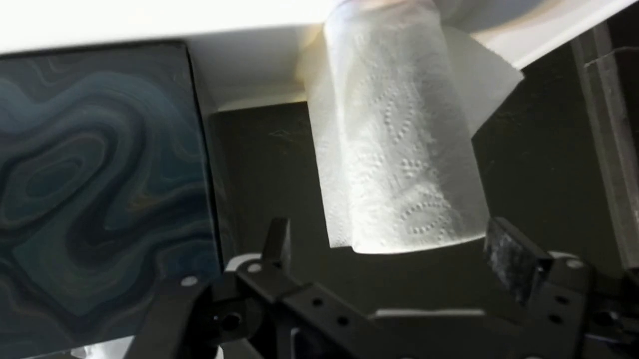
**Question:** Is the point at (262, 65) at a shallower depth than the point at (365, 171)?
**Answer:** No

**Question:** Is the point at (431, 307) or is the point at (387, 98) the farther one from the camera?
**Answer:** point at (431, 307)

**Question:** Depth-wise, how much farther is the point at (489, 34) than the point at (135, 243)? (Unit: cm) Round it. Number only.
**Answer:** 7

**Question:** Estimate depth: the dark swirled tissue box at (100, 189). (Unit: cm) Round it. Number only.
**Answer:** 16

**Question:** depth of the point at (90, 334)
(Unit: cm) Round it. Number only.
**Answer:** 15

